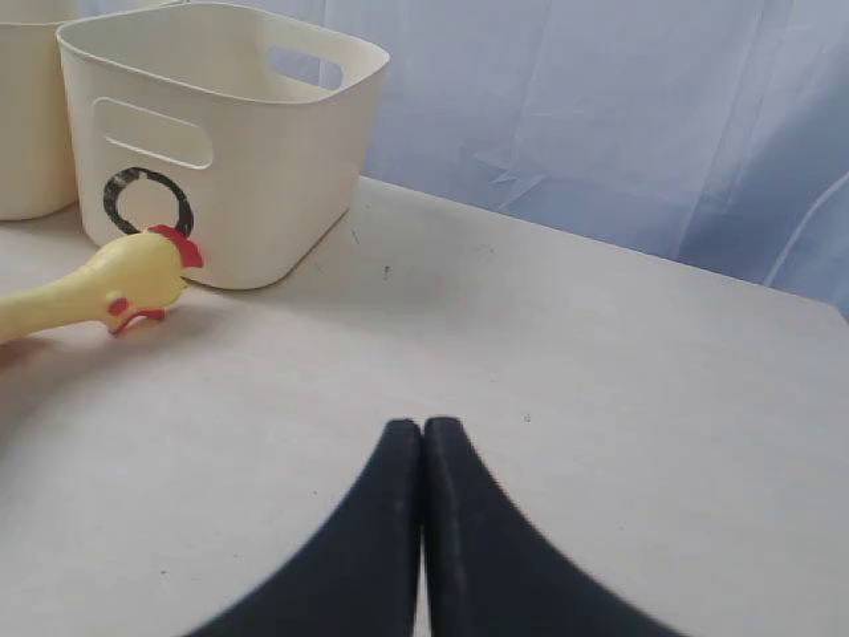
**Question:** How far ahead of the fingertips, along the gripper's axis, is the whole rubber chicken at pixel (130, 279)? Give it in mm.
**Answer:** Approximately 258 mm

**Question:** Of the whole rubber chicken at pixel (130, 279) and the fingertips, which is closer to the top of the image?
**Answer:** The whole rubber chicken at pixel (130, 279)

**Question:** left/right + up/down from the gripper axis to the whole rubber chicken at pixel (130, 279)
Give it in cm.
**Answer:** Left 16.5 cm, then down 5.4 cm

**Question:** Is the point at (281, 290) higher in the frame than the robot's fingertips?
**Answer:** Yes

